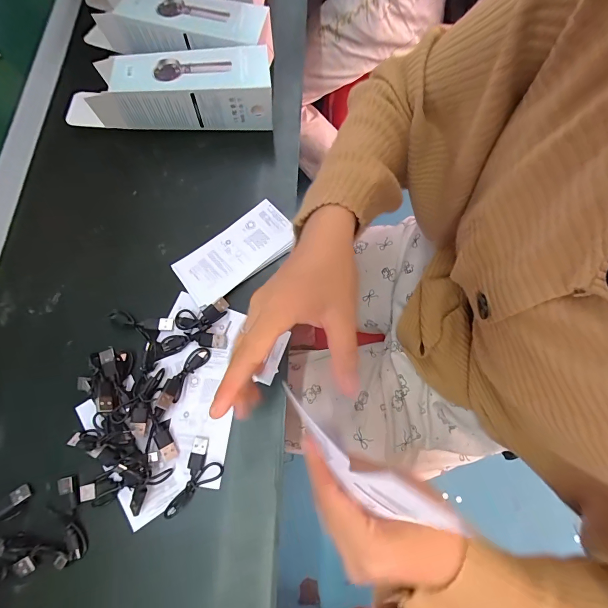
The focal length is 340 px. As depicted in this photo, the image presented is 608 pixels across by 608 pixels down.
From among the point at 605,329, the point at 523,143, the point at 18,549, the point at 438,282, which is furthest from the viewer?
the point at 438,282

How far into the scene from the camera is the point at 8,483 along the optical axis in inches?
11.50

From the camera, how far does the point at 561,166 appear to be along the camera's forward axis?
0.663ft

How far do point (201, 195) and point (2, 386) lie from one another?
0.869ft

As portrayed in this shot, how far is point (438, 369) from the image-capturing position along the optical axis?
15.86 inches

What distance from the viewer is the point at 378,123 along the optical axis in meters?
0.310

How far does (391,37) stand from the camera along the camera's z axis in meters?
0.746

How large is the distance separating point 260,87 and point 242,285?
0.672 feet

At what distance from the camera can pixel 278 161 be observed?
1.303 feet

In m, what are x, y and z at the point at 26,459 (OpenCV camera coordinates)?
(-0.245, 0.138, 0.302)

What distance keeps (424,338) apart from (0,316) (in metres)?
0.447

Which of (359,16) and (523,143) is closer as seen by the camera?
(523,143)

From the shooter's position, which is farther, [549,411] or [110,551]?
[110,551]

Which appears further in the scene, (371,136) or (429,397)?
(429,397)

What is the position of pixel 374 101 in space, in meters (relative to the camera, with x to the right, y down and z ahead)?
(0.066, -0.188, 0.317)

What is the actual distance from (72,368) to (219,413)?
219mm

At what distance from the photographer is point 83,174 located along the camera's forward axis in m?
0.373

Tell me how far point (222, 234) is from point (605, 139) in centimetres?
30.1

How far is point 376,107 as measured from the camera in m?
0.316

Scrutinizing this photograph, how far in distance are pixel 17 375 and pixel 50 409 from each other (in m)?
0.047

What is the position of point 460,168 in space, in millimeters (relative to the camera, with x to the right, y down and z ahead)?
(134, -116, 293)

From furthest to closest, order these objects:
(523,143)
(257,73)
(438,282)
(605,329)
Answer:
(438,282) → (257,73) → (523,143) → (605,329)

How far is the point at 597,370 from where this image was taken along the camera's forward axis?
19.8 cm
